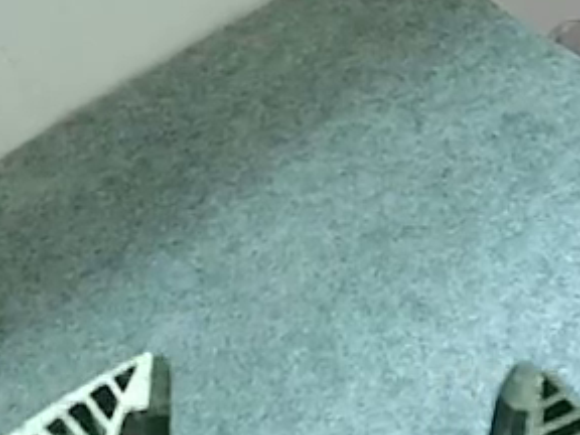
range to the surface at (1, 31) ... 42.1 centimeters.
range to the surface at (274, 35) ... 49.4 centimeters.
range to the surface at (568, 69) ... 46.8 centimeters.
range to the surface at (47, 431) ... 10.7 centimeters.
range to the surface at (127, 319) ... 40.7 centimeters.
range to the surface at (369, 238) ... 42.2 centimeters.
